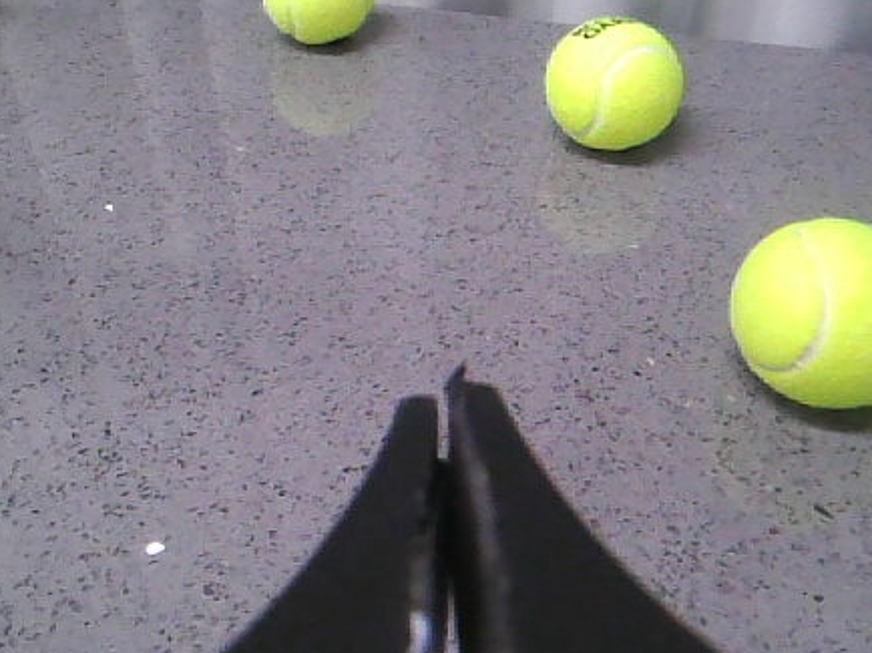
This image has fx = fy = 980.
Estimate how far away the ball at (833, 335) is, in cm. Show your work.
Real span ≈ 6.4 cm
Endpoints: (833, 218), (833, 406)
Span in the image = 406 - 218 = 188 px
Depth = focal length × real span / span in the image = 980 × 6.4 / 188 = 33.4 cm
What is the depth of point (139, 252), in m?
0.43
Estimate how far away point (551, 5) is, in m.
0.65
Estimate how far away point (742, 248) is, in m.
0.43
